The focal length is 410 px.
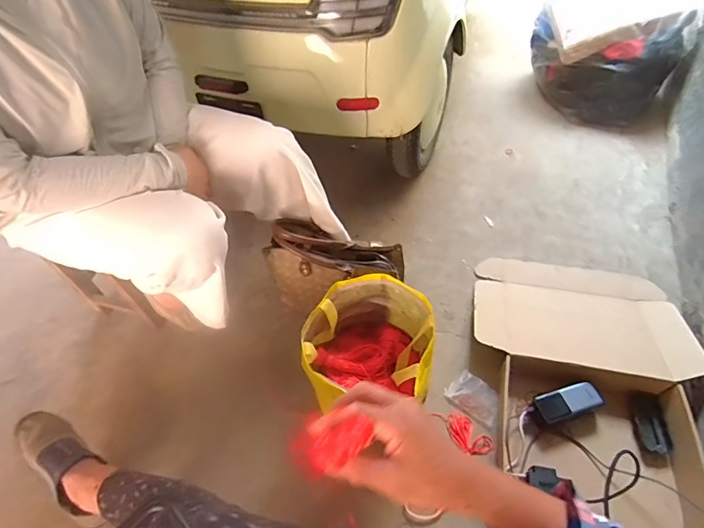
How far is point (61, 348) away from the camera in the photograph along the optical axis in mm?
986

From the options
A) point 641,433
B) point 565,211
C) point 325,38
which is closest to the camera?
point 641,433

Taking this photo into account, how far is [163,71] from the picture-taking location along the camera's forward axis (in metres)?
0.75

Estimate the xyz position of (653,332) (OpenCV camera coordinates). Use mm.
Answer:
(643, 146, 875)

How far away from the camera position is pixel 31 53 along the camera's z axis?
0.54 m

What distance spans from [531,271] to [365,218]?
1.599 feet

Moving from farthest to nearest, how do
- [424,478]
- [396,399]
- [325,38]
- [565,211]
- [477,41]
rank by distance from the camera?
[477,41] > [565,211] > [325,38] > [396,399] > [424,478]

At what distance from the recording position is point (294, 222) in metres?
0.90

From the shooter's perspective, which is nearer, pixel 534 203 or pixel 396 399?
pixel 396 399

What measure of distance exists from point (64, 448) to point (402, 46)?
108.6cm

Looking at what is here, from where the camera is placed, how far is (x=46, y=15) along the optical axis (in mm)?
549

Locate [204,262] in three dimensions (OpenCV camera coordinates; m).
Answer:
(-0.227, -0.003, 0.632)

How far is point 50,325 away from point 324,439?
1007 mm

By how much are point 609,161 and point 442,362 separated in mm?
884

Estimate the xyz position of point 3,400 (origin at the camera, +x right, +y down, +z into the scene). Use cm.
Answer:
(-76.9, 30.0, 90.4)

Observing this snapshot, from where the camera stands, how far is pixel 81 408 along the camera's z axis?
0.90m

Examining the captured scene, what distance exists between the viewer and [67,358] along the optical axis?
0.97 meters

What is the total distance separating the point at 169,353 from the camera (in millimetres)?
984

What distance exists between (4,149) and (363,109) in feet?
2.33

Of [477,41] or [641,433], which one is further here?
[477,41]

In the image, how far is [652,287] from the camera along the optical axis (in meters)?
0.97

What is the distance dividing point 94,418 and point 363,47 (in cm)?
100.3

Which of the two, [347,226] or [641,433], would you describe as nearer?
[641,433]
